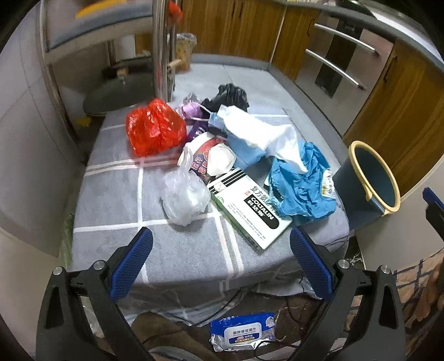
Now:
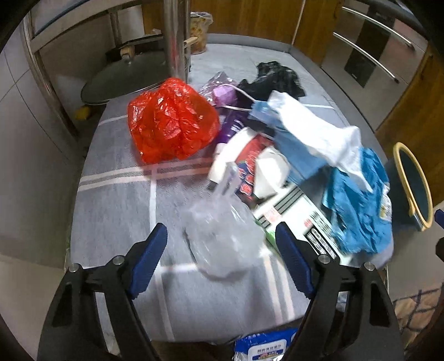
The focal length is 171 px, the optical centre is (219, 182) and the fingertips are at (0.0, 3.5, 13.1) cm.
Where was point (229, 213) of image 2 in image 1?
[186, 179]
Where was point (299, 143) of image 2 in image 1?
[239, 139]
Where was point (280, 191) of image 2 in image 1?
[228, 173]
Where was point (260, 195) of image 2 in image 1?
[212, 174]
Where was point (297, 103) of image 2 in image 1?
[242, 113]
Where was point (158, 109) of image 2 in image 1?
[146, 118]
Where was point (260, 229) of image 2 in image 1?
[207, 191]
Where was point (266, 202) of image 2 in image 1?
[216, 179]
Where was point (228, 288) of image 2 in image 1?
[189, 237]
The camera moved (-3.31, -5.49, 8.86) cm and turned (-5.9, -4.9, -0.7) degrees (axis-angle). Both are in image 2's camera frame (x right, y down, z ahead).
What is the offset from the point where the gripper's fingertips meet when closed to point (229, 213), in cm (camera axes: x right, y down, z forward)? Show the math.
Match in image 1: (186, 179)
Lens distortion: small
With the camera's turn undone = (186, 179) rotated by (5.9, 4.9, 0.7) degrees = (201, 161)
Parallax in y = 161 - 213 = -52 px
Pixels from centre = 161 - 182 = -21 px
Depth = (focal length * move down - pixels from centre * move ahead) / parallax = (171 * (-5.49) - (-21) * 8.86) / (-52) = (-938.79 - (-186.06)) / (-52) = -752.73 / (-52) = 14.5 cm
Right of the camera = (x - centre x) * depth / focal length = (229 - 219) * 14.5 / 171 = 0.8 cm
Down from the camera = (y - centre y) * depth / focal length = (213 - 182) * 14.5 / 171 = 2.6 cm
Offset = (right, down, depth) - fingertips = (0.8, 2.6, 14.5) - (0.0, 3.5, 13.1) = (0.8, -0.9, 1.4) cm
Between the fingers? no
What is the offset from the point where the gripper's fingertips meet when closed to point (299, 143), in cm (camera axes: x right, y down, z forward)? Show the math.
Match in image 1: (239, 139)
Lens distortion: too large to triangulate
Depth by eye: about 19.3 cm
Right of the camera: about 9.9 cm
Down from the camera: about -4.8 cm
Offset = (right, down, depth) - fingertips = (9.9, -4.8, 19.3) - (0.0, 3.5, 13.1) = (9.9, -8.3, 6.2) cm
Between the fingers? no
